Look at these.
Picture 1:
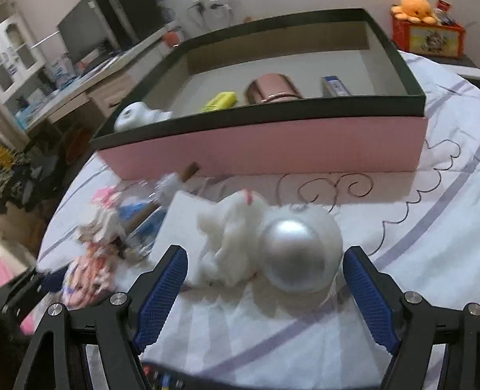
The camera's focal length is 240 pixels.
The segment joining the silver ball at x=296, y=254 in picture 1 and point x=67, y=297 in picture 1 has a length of 18.2cm.
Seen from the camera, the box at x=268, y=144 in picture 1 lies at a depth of 15.4cm.
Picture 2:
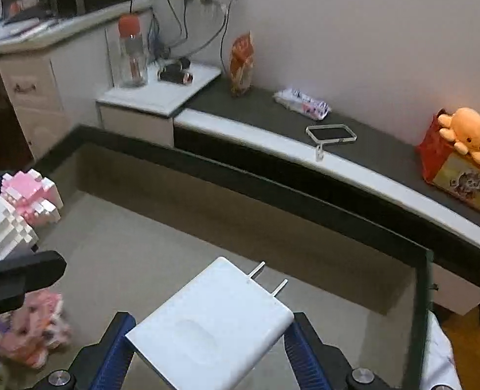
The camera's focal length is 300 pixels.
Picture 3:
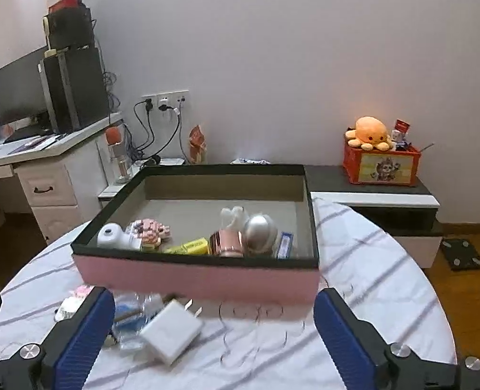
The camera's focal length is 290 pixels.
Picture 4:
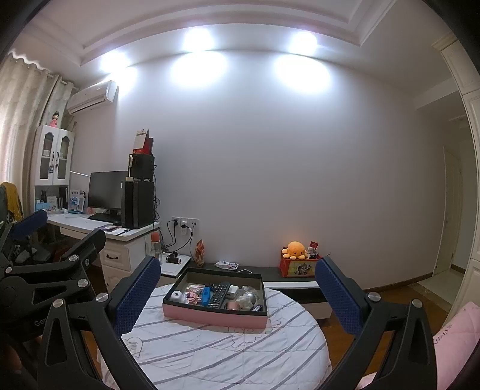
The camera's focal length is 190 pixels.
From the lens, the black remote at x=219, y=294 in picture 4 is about 52.2cm away.
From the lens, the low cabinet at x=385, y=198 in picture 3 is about 108.2cm away.
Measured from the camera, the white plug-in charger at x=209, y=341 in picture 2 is 9.1cm away.
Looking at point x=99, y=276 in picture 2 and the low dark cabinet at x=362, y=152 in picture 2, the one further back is the low dark cabinet at x=362, y=152 in picture 2.
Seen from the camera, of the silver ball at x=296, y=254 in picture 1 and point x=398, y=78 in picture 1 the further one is point x=398, y=78 in picture 1.
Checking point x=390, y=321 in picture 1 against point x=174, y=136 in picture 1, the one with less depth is point x=390, y=321 in picture 1.
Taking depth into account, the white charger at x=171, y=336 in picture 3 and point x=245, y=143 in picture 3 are 124.0cm apart.
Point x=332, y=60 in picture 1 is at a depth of 25.0cm.
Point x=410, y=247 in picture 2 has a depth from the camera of 17.3cm.
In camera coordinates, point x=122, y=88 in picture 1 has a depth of 90.0cm.
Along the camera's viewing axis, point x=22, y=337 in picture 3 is 23.2cm out.
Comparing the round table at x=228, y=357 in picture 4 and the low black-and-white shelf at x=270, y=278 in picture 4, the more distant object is the low black-and-white shelf.
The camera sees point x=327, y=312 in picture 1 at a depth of 10.8cm.
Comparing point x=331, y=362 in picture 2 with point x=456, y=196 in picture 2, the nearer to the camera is point x=331, y=362 in picture 2.
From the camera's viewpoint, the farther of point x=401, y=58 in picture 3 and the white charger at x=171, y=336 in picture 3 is point x=401, y=58 in picture 3.
